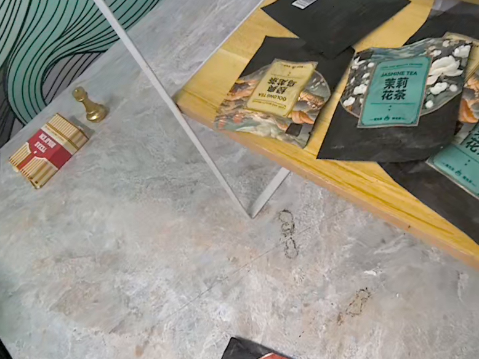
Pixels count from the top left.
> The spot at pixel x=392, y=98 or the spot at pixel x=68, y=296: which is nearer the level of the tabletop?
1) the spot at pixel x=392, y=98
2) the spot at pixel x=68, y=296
2)
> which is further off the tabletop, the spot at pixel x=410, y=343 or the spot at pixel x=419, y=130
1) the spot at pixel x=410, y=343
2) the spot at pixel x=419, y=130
2)
